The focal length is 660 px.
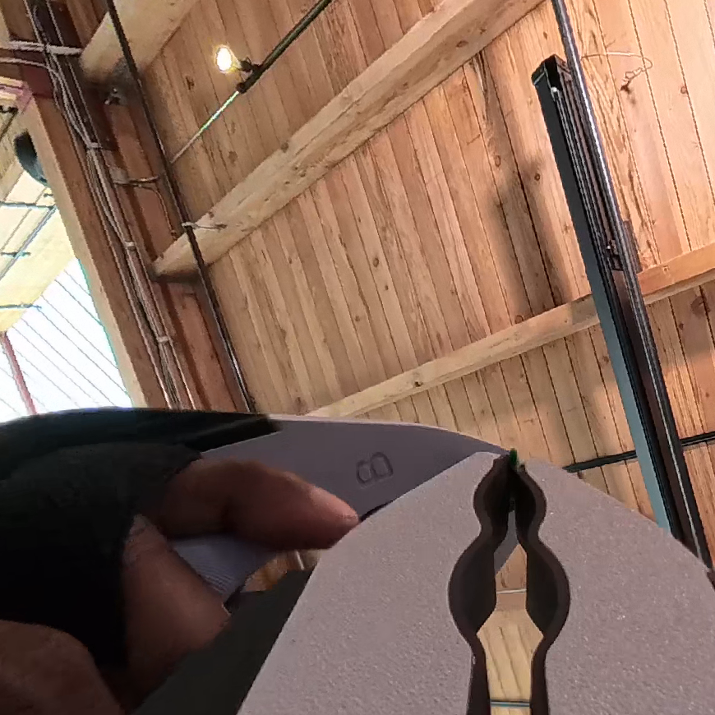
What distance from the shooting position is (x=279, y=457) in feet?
0.458

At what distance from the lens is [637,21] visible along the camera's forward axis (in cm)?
261.1

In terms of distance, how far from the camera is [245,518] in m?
0.116

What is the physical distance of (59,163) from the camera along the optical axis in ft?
15.914

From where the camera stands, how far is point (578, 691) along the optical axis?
0.215 ft

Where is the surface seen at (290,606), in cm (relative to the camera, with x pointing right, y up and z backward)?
(-0.9, -3.4, -8.8)

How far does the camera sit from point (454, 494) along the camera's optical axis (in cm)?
10.8

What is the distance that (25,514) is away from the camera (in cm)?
10.1

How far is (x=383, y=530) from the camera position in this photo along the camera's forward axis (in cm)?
10.2

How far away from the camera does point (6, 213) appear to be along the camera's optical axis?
19.126 ft
